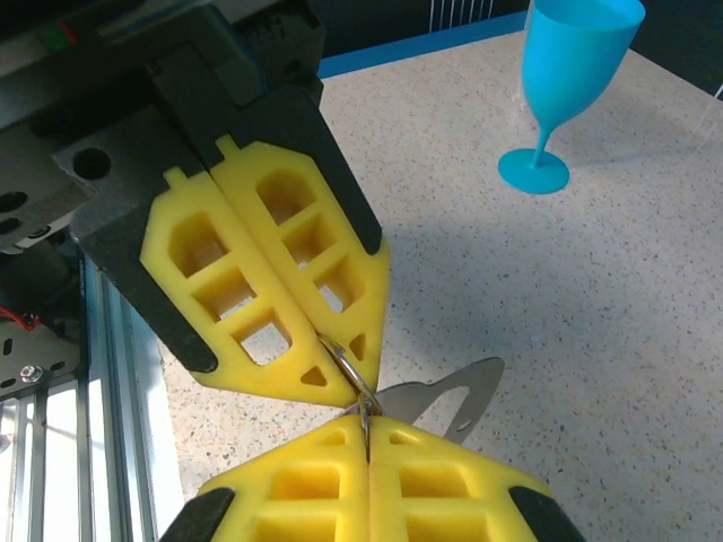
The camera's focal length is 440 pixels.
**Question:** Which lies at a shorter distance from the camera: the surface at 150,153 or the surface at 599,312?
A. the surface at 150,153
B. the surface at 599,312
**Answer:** A.

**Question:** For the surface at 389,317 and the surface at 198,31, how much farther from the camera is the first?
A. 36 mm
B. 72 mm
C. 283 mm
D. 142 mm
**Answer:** C.

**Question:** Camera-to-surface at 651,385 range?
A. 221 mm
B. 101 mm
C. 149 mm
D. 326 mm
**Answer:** D.

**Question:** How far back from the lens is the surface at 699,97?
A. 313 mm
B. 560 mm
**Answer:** B.

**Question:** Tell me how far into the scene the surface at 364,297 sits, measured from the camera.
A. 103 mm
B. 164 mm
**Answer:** A.

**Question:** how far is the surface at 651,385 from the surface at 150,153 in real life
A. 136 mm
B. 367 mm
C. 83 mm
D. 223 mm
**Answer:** B.

